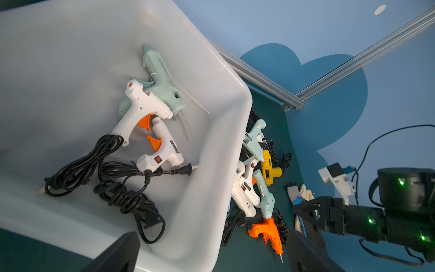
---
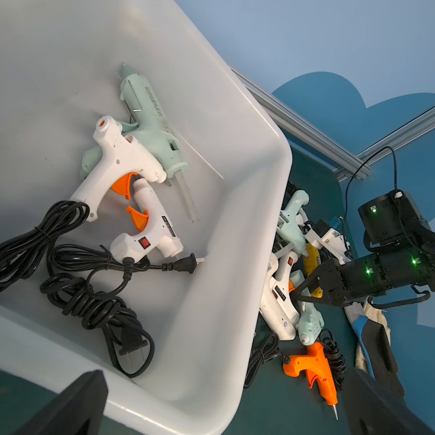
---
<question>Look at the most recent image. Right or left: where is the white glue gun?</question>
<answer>Left</answer>
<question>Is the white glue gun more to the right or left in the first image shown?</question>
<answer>Left</answer>
